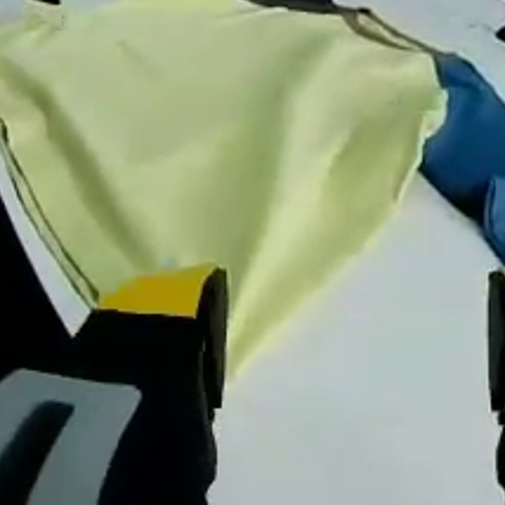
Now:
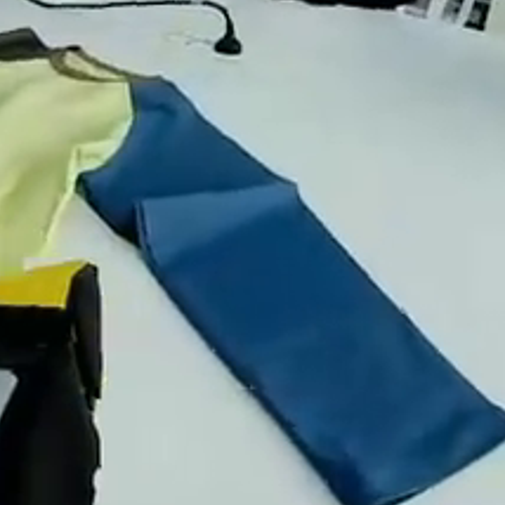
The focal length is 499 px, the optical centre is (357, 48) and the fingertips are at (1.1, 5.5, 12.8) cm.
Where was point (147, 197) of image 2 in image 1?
[494, 175]
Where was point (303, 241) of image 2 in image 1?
out of view
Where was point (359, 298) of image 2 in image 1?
out of view
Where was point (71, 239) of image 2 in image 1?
[413, 206]
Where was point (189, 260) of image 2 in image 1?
out of view
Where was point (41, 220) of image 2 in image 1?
[390, 184]
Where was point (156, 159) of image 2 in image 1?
[474, 136]
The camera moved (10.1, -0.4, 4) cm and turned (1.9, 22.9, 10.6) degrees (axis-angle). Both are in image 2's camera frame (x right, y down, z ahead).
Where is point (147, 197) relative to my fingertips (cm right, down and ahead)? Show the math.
In image 1: (494, 175)
Lens distortion: too large to triangulate
Depth by eye ≈ 29.1 cm
Right of the camera ≈ -13.5 cm
Down from the camera ≈ 9.6 cm
From the fingertips = (right, down, depth) - fingertips = (-13.5, 9.6, 29.1) - (1.1, 5.5, 12.8) = (-14.6, 4.1, 16.3) cm
If I closed now, would that point be between the fingertips? no
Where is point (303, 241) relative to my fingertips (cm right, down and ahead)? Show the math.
In image 1: out of view, so can't triangulate
Depth by eye ≈ 29.2 cm
Right of the camera ≈ -3.4 cm
Down from the camera ≈ 12.0 cm
From the fingertips = (right, down, depth) - fingertips = (-3.4, 12.0, 29.2) - (1.1, 5.5, 12.8) = (-4.5, 6.5, 16.4) cm
If I closed now, would that point be between the fingertips? no
